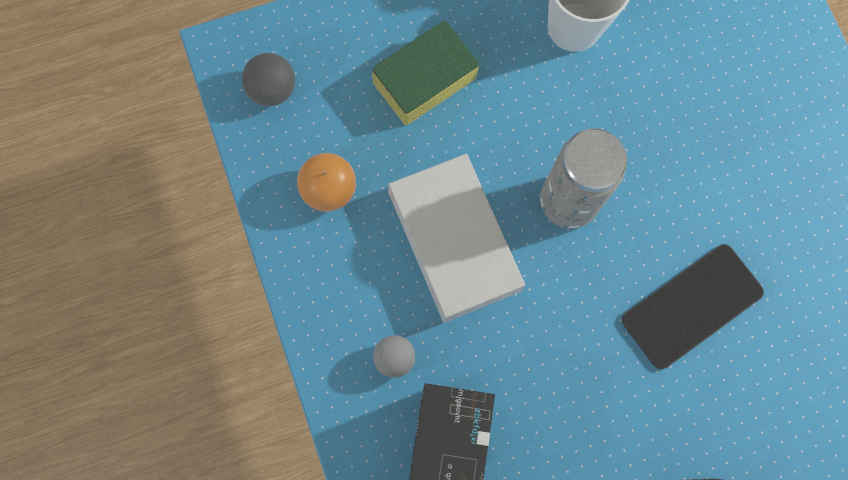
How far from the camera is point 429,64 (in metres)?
1.09

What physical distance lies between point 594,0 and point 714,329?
15.14 inches

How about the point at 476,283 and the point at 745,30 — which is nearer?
the point at 476,283

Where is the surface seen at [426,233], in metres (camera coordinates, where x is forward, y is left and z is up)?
(1.049, -0.003, 0.007)

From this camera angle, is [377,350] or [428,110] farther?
[428,110]

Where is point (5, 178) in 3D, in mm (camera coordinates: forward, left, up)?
(2050, 845, 124)

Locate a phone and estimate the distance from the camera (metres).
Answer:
(692, 306), 1.067 metres

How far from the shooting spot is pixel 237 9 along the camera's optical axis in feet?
7.07

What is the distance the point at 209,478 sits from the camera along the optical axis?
192.4 centimetres

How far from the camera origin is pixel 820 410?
1054mm

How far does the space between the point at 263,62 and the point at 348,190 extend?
0.16 m

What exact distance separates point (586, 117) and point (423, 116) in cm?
18.0

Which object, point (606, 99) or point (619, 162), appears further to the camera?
point (606, 99)

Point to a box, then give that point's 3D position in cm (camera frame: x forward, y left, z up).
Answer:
(455,238), at (104.8, -3.3, 0.2)

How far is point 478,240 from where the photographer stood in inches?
41.29

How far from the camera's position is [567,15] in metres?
1.04

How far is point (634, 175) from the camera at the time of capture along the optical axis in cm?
110.8

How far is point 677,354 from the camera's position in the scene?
1055mm

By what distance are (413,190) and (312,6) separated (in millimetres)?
255
